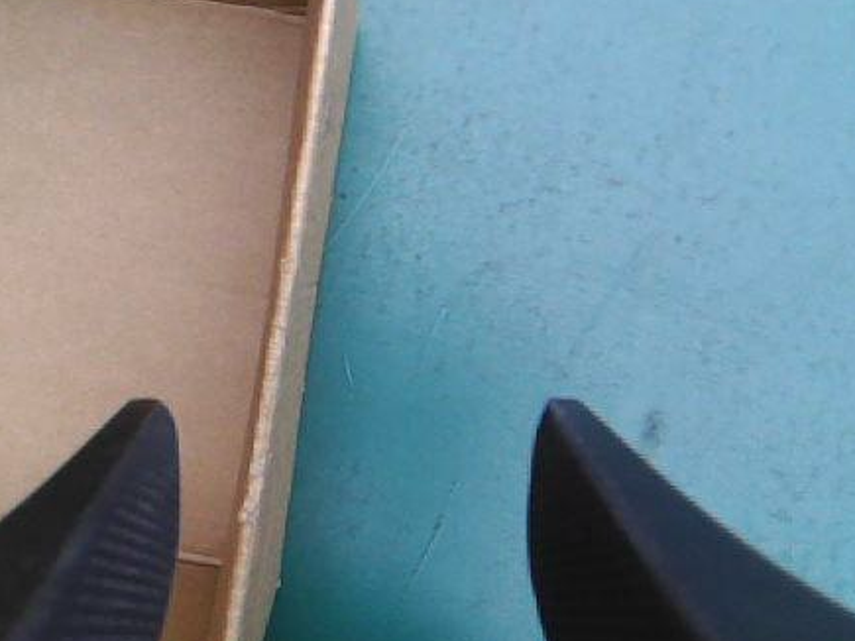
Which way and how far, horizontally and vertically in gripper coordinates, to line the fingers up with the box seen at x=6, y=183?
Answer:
11.1 centimeters to the left, 3.1 centimeters down
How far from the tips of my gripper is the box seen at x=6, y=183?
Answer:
about 23.2 centimeters
